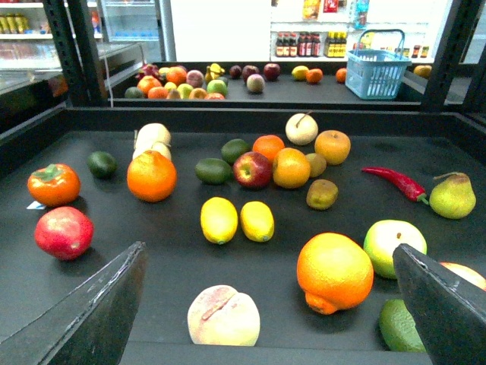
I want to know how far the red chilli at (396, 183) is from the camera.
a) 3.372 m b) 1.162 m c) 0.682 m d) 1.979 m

c

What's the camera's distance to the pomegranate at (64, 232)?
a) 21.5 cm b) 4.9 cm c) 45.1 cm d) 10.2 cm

c

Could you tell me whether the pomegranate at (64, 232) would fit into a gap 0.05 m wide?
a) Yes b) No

b

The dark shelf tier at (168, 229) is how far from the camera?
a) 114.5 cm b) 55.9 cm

b

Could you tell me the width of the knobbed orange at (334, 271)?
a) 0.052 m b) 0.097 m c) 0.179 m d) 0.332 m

b

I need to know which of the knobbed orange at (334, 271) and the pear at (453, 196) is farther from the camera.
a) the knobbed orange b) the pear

b

